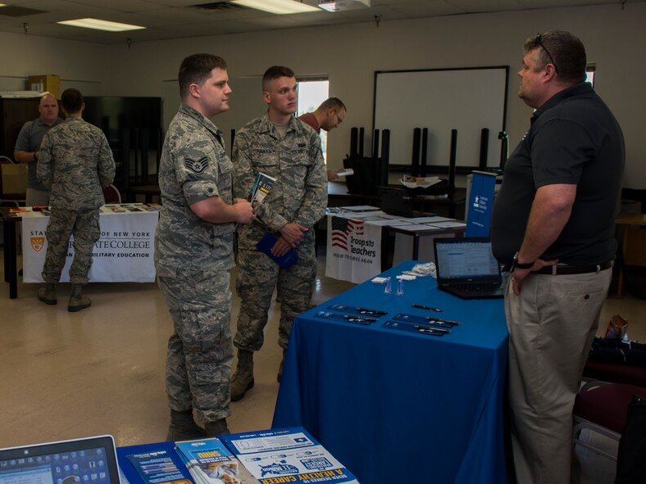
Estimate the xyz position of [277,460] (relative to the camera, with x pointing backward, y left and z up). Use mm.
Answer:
(-1258, 87, -420)

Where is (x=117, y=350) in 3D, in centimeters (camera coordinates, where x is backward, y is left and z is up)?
(-428, 134, -71)

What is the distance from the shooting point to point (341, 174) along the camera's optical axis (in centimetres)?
532

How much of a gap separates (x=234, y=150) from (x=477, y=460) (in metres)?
2.02

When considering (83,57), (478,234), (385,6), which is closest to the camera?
(478,234)

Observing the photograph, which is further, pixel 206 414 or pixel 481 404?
pixel 206 414

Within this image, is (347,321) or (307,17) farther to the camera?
(307,17)

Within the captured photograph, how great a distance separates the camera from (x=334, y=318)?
239 centimetres

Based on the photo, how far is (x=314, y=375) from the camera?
95.0 inches

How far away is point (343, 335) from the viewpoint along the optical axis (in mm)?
2328

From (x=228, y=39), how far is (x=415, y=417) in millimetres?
7889

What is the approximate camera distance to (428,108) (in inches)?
309

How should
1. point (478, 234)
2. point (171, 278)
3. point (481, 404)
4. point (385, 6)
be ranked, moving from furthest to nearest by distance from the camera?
point (385, 6) → point (478, 234) → point (171, 278) → point (481, 404)

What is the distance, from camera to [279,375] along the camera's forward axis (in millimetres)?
3706

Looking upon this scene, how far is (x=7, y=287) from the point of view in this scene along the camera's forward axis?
5829 millimetres

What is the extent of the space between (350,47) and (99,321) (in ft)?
16.2

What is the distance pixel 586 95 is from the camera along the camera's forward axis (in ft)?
7.17

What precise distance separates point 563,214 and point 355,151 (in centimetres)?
609

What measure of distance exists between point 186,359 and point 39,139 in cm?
468

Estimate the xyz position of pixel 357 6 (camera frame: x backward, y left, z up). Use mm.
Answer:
(-6210, -323, 2239)

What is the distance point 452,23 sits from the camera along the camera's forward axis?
7491 mm

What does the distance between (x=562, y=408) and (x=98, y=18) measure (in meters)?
7.48

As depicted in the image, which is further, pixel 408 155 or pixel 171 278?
pixel 408 155
